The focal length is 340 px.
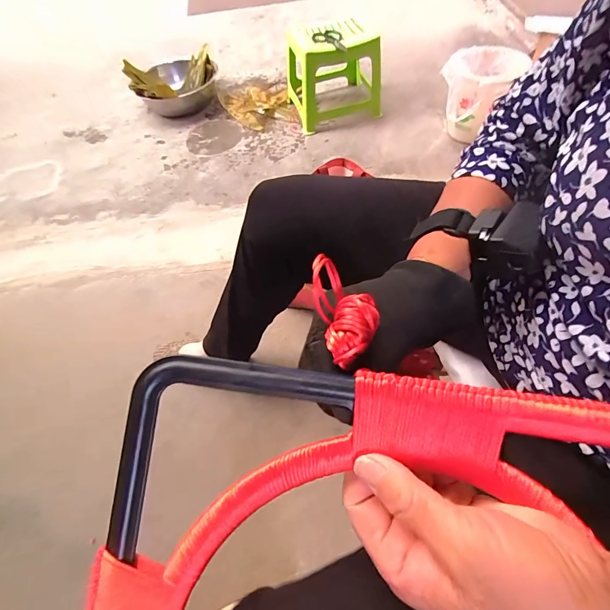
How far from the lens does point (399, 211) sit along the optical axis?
492mm

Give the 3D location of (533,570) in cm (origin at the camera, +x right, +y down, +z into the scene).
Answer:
(9.4, 10.9, 14.1)

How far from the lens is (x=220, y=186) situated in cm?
120.1

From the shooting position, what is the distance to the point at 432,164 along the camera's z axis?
1237mm

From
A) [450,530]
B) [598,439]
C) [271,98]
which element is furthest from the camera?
[271,98]

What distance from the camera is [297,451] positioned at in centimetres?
19.3

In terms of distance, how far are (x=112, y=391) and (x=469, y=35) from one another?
2129 mm

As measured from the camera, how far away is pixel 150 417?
0.20 metres

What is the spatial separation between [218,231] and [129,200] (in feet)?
1.28

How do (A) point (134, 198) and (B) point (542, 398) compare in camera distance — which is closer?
(B) point (542, 398)

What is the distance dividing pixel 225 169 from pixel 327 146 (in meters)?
0.39

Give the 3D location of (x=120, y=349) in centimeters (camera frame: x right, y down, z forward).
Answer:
(-44.2, 10.7, 82.6)

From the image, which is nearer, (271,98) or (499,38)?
(271,98)

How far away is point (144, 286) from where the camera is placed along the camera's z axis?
37.85 inches

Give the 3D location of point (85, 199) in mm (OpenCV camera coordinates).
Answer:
(-775, -371, 1214)

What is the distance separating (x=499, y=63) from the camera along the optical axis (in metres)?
1.14

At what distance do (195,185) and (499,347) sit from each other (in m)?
1.19

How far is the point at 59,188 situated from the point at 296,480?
1.60 metres

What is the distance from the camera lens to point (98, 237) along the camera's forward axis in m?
1.16

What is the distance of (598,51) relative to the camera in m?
0.23

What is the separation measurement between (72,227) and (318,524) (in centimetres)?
118.8

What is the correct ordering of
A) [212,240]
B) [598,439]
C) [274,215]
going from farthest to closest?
[212,240]
[274,215]
[598,439]

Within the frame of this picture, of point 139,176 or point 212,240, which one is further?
point 139,176
